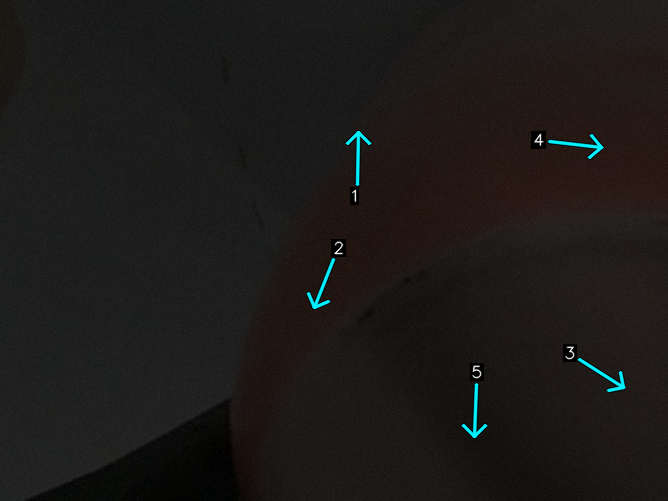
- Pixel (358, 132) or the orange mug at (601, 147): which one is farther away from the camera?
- Pixel (358, 132).
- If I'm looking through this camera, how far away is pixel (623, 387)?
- Roughly 97 millimetres.
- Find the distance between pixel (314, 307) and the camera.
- Roughly 104 millimetres.
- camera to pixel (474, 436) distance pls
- Roughly 102 millimetres.
